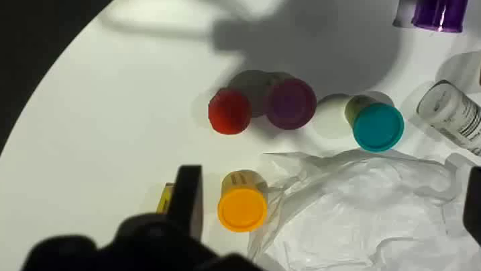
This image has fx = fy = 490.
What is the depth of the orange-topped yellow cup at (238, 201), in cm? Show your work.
True span: about 4.7 cm
Edge pixels: (219, 201), (265, 201)
Span in the image = 265 - 219 = 46 px
Distance = focal length * true span / span in the image = 490 * 4.7 / 46 = 50.1 cm
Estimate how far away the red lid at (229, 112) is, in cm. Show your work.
True span: about 4.5 cm
Edge pixels: (229, 89), (229, 134)
Span in the image = 134 - 89 = 45 px
Distance = focal length * true span / span in the image = 490 * 4.5 / 45 = 49.0 cm
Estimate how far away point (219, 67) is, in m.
0.51
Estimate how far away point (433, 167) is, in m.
0.53
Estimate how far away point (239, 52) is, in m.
0.51
